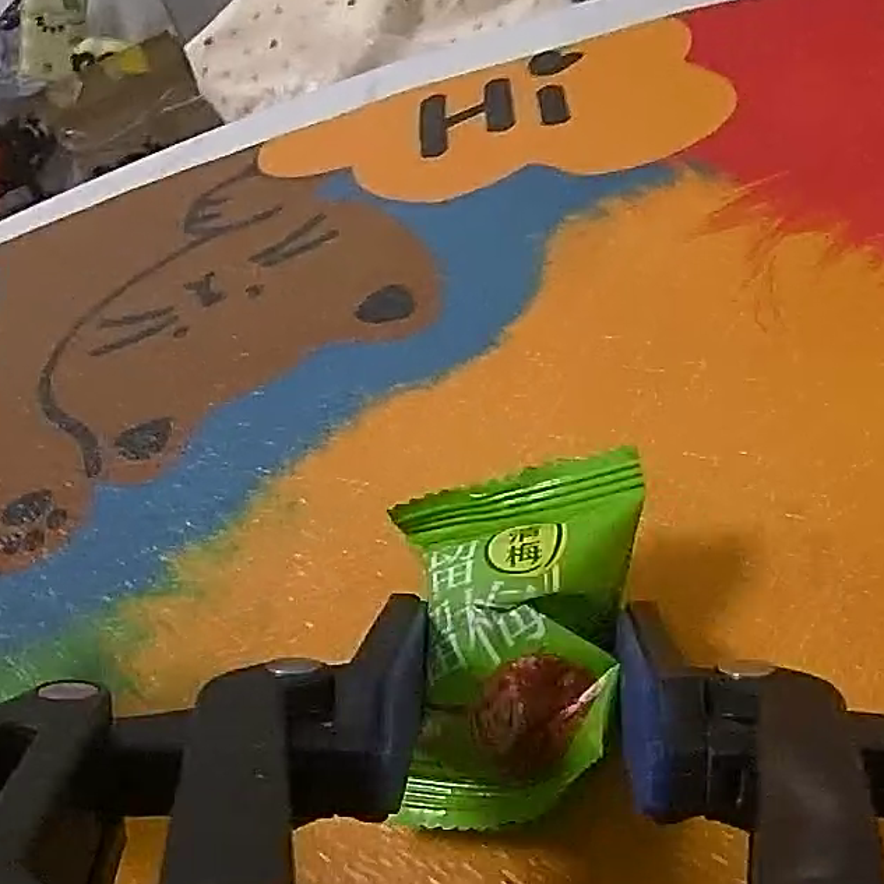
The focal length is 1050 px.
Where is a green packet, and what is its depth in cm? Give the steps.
Location: (525, 557)
Edges: (516, 476), (522, 822)
Apparent size = √((522 − 516)² + (822 − 476)²) = 346 px
True size ≈ 4.9 cm
Depth = focal length × true size / apparent size = 1050 × 4.9 / 346 = 14.9 cm
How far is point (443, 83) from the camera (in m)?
0.355
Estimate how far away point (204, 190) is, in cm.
35.8
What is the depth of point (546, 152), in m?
0.300
